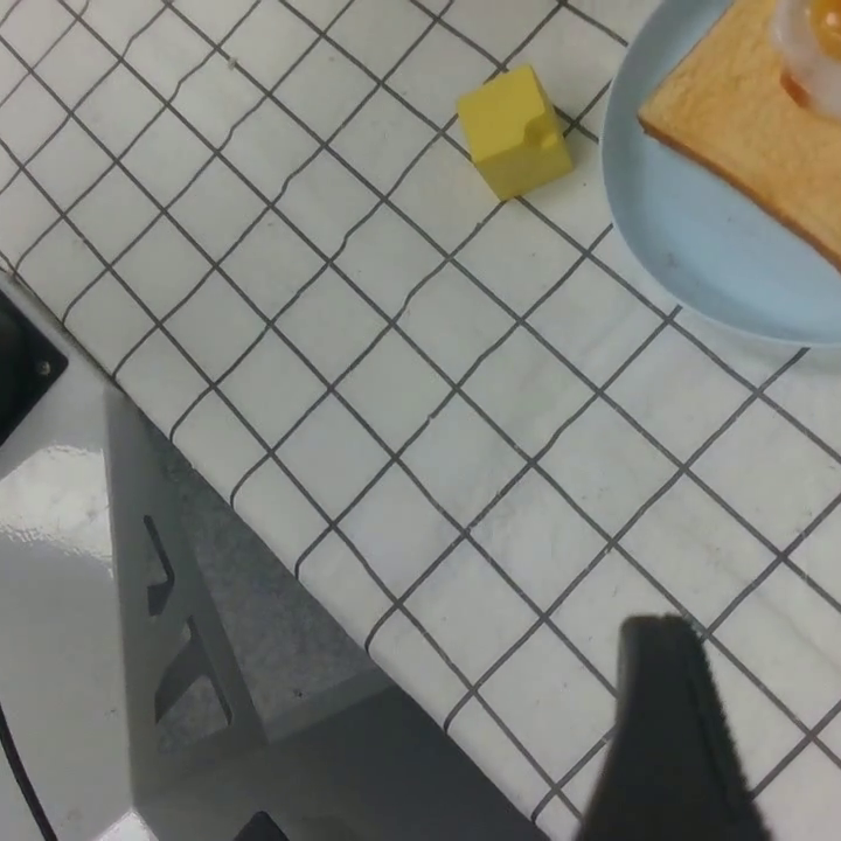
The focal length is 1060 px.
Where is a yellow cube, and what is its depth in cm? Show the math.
Pixel: (509, 120)
Endpoints: (489, 82), (535, 186)
Size in the image = sqrt((535 - 489)**2 + (186 - 82)**2) = 114 px
Real size ~ 4.6 cm
Depth = focal length * real size / size in the image = 1060 * 4.6 / 114 = 42.8 cm
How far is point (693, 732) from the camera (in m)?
0.087
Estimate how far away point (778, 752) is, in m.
0.366
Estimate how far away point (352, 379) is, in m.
0.470
